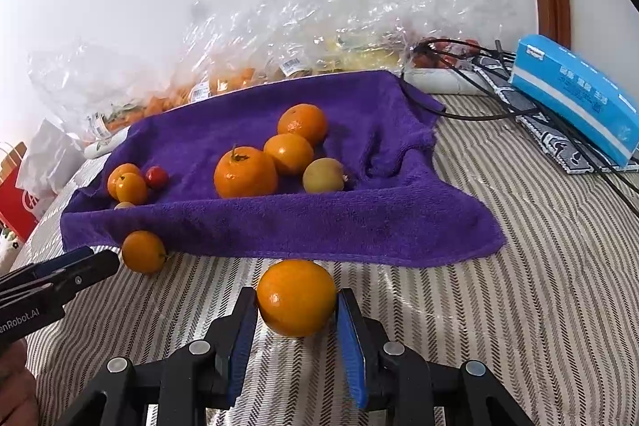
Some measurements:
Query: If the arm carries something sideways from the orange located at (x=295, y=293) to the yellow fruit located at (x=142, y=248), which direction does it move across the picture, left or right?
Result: left
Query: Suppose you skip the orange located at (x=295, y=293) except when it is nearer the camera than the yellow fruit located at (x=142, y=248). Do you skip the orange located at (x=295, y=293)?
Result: no
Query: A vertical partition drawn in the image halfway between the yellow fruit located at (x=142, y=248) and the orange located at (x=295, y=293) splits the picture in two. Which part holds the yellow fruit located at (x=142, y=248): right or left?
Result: left
